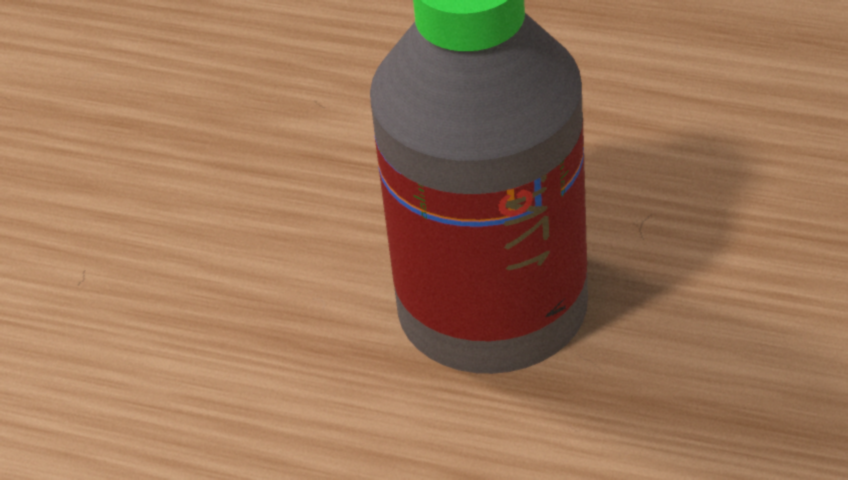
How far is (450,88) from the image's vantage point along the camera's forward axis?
548mm

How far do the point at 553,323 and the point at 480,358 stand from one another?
24 mm

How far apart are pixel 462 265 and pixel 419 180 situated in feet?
0.106

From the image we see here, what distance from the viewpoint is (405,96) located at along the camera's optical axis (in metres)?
0.556

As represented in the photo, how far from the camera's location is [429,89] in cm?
55.0

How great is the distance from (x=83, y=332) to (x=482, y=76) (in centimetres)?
17.1

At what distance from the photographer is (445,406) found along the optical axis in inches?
23.91

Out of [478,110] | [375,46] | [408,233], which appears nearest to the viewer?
[478,110]

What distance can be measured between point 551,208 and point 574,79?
0.037 metres

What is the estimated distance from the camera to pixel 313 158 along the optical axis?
687mm

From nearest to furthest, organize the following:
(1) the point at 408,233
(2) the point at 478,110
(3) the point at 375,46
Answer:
(2) the point at 478,110, (1) the point at 408,233, (3) the point at 375,46

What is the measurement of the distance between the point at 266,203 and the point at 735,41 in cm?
17.5

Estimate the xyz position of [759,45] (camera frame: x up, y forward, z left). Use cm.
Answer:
(6.8, 70.9, -11.7)

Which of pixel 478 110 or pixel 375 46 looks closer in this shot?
pixel 478 110

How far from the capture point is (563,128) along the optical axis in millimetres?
559

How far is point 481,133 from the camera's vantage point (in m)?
0.549

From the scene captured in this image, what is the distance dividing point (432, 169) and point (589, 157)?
131mm

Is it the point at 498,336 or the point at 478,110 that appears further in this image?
the point at 498,336

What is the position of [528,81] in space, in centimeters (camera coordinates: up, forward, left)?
(4.3, 55.1, -2.8)

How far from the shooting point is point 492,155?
0.551 metres

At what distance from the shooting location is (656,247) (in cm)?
64.6

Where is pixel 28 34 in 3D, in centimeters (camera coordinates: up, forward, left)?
(7.5, 74.5, 14.5)
